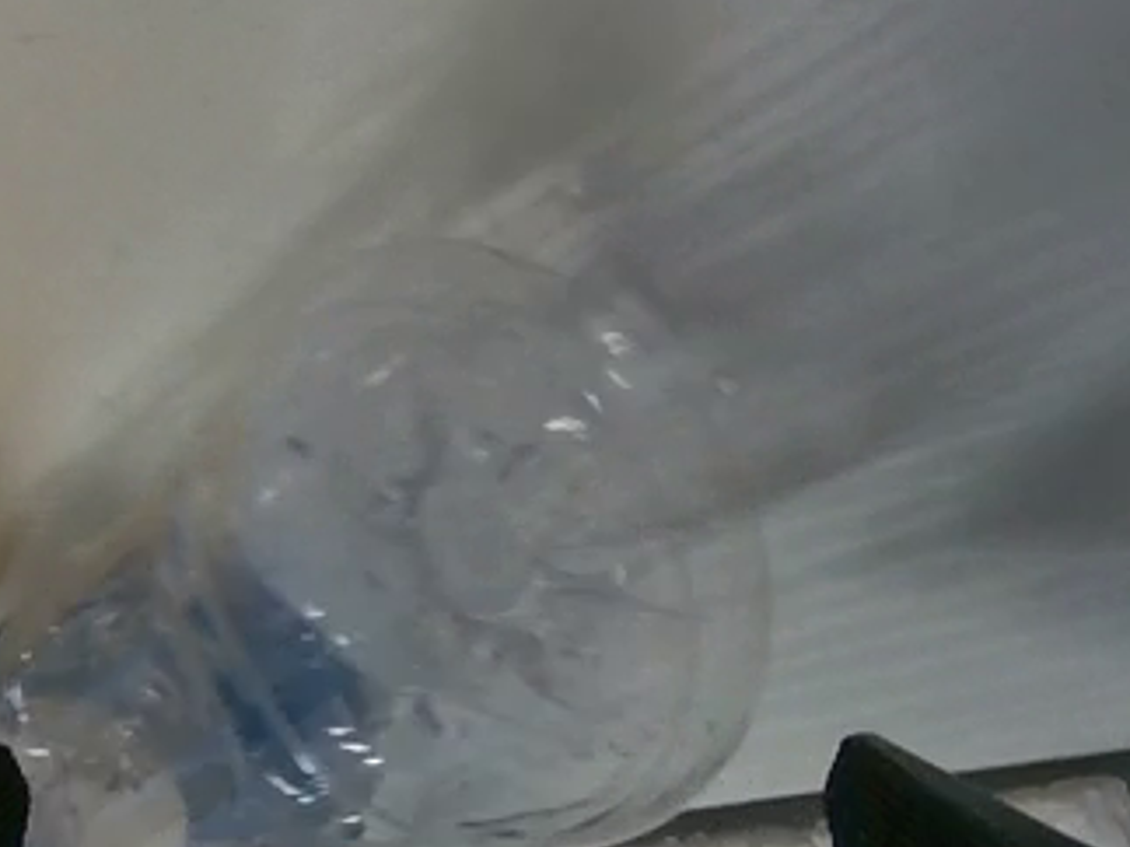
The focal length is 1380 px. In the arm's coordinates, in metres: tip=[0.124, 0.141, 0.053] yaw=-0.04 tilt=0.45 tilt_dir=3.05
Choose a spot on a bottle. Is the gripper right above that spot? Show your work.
Bottle: at (425, 635)
Where the gripper would land: (570, 500)
Error right in the picture ≈ -0.014 m
Error up in the picture ≈ -0.021 m
Picture right, in the arm's axes = (cos(yaw), sin(yaw)) = (cos(-0.04), sin(-0.04)) = (0.999, -0.040)
Picture up, in the arm's axes = (-sin(yaw), cos(yaw)) = (0.040, 0.999)
Move = error right × picture right + error up × picture up = -0.014 × (0.999, -0.040) + (-0.021) × (0.040, 0.999) = (-0.015, -0.020) m
Target = tip + move = (0.124, 0.141) + (-0.015, -0.020) = (0.109, 0.121) m
Distance to move = √((-0.015)² + (-0.020)²) = 0.025 m
Lined up (within 0.02 m)? 0.025 ≥ 0.02, so no
